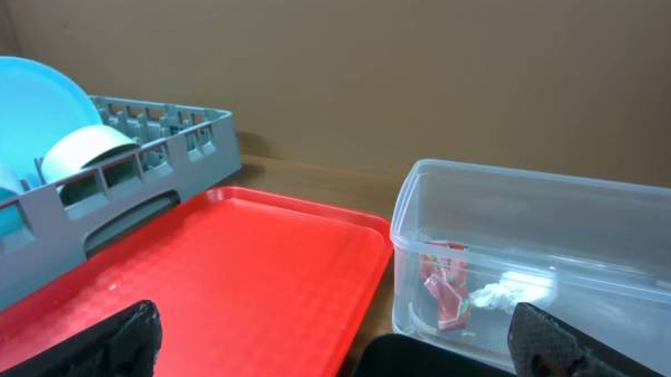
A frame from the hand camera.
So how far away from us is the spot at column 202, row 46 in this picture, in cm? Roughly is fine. Looks like 66 centimetres.
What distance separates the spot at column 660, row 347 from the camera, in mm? It's about 240 millimetres away.
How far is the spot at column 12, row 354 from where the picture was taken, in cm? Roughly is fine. It's about 30 centimetres away.
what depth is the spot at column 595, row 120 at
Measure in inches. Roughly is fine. Close to 20 inches.
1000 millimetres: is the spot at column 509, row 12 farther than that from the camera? No.
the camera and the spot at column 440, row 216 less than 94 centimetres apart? Yes.
